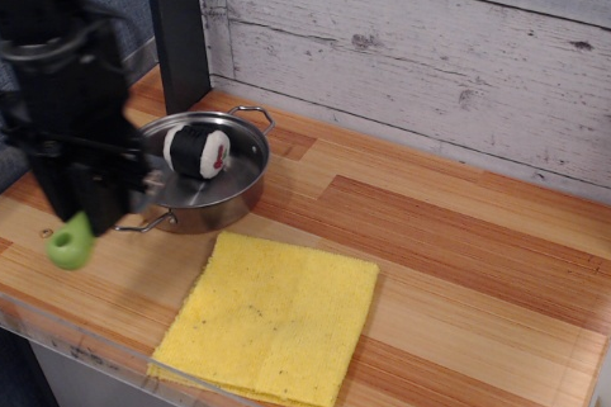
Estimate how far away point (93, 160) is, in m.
0.387
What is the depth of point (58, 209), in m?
0.422
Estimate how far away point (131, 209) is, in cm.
42.8
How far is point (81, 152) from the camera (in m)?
0.398
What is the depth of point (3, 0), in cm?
33.5
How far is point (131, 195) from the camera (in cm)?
42.1
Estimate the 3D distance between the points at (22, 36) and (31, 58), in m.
0.012
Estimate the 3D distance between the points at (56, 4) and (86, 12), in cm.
3.9
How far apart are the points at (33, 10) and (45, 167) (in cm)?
9.1
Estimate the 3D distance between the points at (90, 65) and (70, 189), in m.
0.080
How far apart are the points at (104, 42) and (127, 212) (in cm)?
9.6
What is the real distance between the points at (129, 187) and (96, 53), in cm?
6.6
